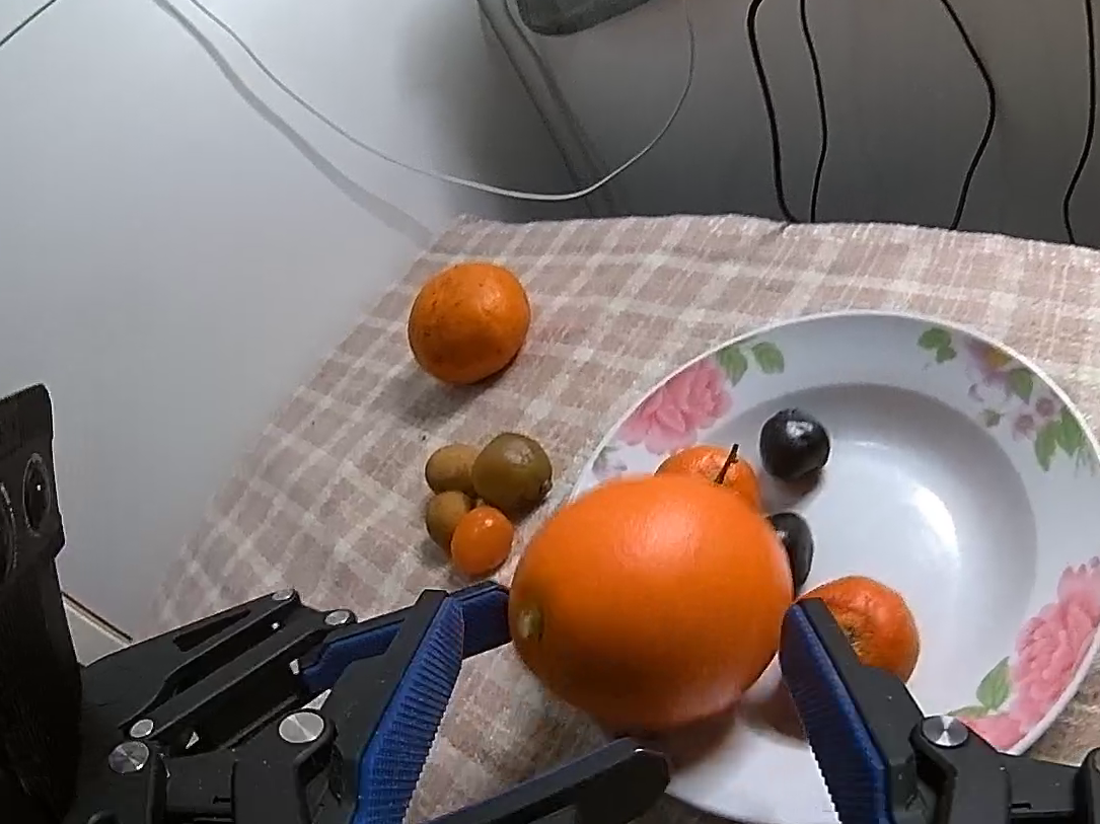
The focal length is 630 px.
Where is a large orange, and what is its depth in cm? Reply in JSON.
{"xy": [653, 591], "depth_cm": 12.9}
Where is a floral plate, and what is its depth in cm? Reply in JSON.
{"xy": [963, 490], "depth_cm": 18.4}
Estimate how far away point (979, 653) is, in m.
0.145
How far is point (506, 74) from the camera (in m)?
0.528
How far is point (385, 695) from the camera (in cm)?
8.3
